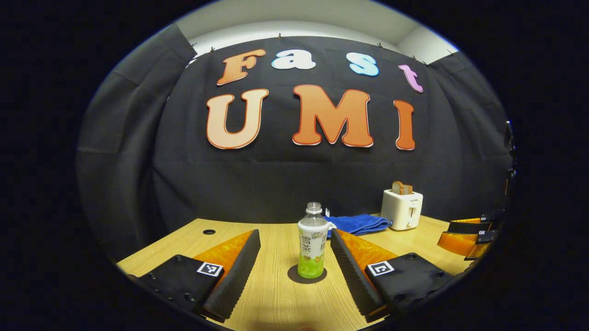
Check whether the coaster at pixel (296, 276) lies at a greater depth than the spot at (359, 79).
No.
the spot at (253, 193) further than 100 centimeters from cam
No.
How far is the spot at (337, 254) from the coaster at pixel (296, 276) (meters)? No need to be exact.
0.23 meters.
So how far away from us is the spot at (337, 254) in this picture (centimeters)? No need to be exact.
11 centimeters.
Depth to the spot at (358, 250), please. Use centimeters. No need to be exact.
9 centimeters.
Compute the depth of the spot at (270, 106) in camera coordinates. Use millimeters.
569 millimeters.
